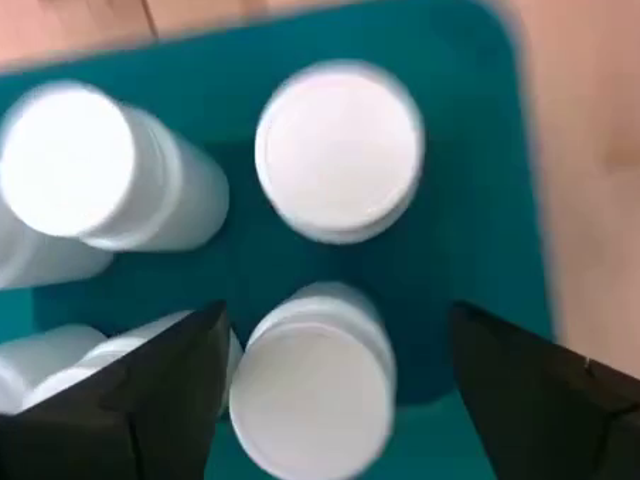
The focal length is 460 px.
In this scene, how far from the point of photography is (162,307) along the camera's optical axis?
0.567 ft

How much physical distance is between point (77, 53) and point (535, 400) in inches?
7.72

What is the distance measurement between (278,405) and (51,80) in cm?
16.0

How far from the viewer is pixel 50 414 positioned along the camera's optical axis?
0.05 m

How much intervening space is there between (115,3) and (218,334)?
0.523 feet

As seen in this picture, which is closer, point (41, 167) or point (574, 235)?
point (41, 167)

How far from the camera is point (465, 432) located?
162 millimetres

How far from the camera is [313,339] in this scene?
4.09 inches

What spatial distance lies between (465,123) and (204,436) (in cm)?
13.4

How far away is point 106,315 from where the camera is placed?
174 millimetres

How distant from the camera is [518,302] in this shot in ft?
0.54

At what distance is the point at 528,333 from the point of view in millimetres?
87

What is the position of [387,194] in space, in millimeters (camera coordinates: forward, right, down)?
(113, 16, -11)

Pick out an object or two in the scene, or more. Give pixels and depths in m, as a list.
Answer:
- bottle (316, 385): 0.104 m

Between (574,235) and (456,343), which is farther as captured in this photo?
(574,235)

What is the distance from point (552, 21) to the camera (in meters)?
0.17

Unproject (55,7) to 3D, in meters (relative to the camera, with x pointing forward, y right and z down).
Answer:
(0.184, -0.110, -0.096)

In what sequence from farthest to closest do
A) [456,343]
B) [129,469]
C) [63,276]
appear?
[63,276] → [456,343] → [129,469]
